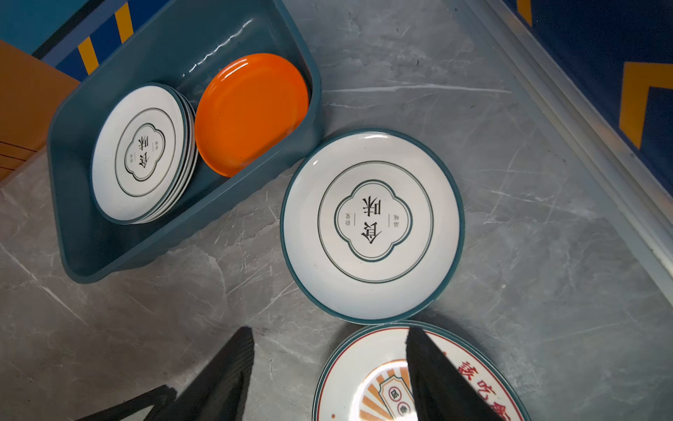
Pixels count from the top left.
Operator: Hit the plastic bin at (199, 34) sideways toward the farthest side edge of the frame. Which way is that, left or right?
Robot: right
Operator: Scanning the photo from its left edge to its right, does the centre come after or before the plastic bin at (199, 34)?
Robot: after
